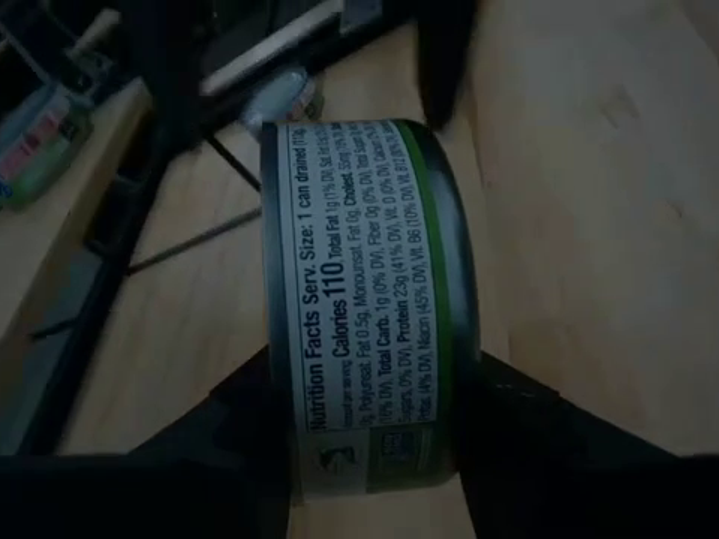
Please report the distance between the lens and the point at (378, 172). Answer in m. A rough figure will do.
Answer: 0.09 m, roughly.
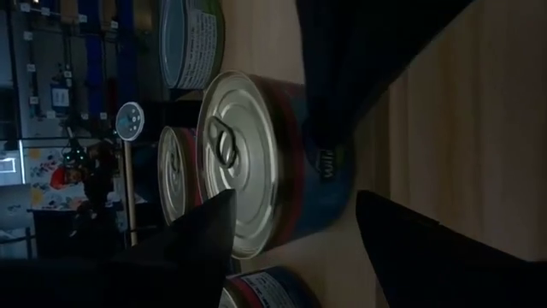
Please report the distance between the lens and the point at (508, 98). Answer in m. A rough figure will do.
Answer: 0.19 m, roughly.
